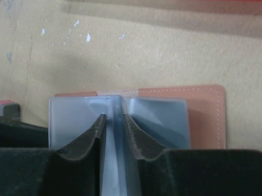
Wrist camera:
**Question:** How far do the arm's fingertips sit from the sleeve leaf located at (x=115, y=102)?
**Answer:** About 1.3 cm from the sleeve leaf located at (x=115, y=102).

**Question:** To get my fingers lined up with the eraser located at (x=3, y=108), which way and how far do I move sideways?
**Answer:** I'd say 15.0 cm to the left.

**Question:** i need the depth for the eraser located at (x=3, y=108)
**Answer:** It's roughly 24.0 cm from the lens.

